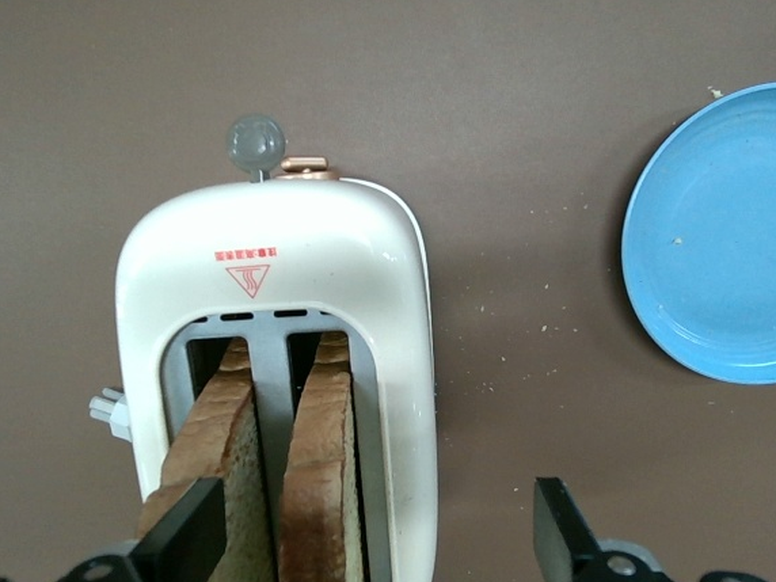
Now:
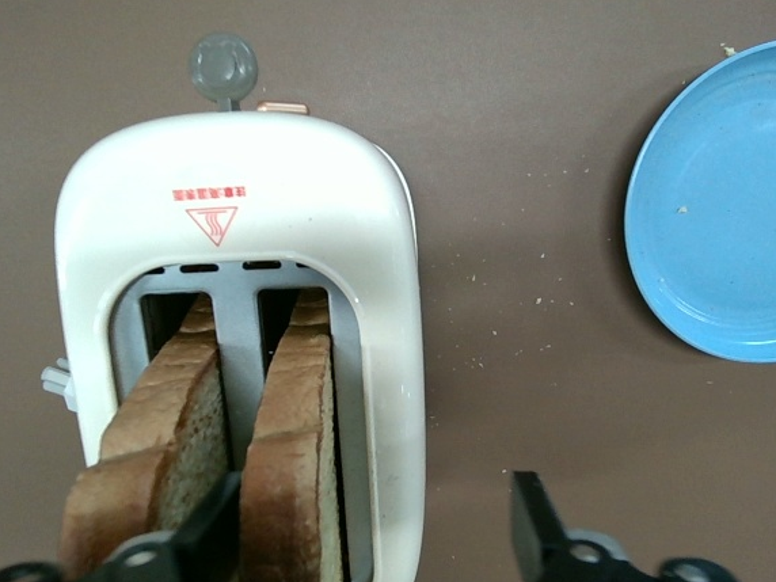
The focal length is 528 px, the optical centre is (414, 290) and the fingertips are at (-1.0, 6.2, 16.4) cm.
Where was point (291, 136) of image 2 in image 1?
[313, 202]
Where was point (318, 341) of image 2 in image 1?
[340, 378]
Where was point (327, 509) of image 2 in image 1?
[350, 526]
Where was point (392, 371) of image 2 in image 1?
[405, 403]
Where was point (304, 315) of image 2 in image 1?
[327, 353]
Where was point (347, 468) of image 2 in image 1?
[367, 490]
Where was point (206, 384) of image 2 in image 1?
[244, 417]
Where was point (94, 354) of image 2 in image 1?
[148, 392]
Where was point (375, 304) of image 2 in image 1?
[389, 345]
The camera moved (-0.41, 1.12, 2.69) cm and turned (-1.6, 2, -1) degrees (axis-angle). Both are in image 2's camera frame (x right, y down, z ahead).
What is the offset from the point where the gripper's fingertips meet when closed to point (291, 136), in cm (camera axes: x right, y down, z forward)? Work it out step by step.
In image 1: (313, 202)
Lens distortion: small
With the camera's turn undone = (313, 202) rotated by (1.6, -2, 1) degrees = (295, 184)
Disparity in y = 184 − 136 = 48 px
Pixels from centre = 184 − 290 = -106 px
Depth = (focal length × move down − pixels from centre × move ahead) ÷ disparity = (528 × 1.12 − (-106) × 2.69) ÷ 48 = (591.36 − (-285.14)) ÷ 48 = 876.5 ÷ 48 = 18.3 cm
Right of the camera = (x − centre x) × depth ÷ focal length = (291 − 414) × 18.3 ÷ 528 = -4.3 cm
Down from the camera = (y − centre y) × depth ÷ focal length = (136 − 290) × 18.3 ÷ 528 = -5.3 cm
From the fingertips = (right, down, depth) − fingertips = (-4.3, -5.3, 18.3) − (-1.0, 6.2, 16.4) = (-3.3, -11.5, 1.9) cm
Would the fingertips close on that exact spot? no
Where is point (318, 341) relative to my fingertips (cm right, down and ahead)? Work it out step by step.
In image 1: (340, 378)
Lens distortion: small
With the camera's turn undone = (340, 378) rotated by (1.6, -2, 1) degrees = (320, 362)
Disparity in y = 362 − 341 = 21 px
Pixels from centre = 362 − 290 = 72 px
Depth = (focal length × move down − pixels from centre × move ahead) ÷ disparity = (528 × 1.12 − 72 × 2.69) ÷ 21 = (591.36 − 193.68) ÷ 21 = 397.68 ÷ 21 = 18.9 cm
Right of the camera = (x − centre x) × depth ÷ focal length = (318 − 414) × 18.9 ÷ 528 = -3.4 cm
Down from the camera = (y − centre y) × depth ÷ focal length = (341 − 290) × 18.9 ÷ 528 = 1.8 cm
From the fingertips = (right, down, depth) − fingertips = (-3.4, 1.8, 18.9) − (-1.0, 6.2, 16.4) = (-2.4, -4.4, 2.5) cm
Would the fingertips close on that exact spot? no
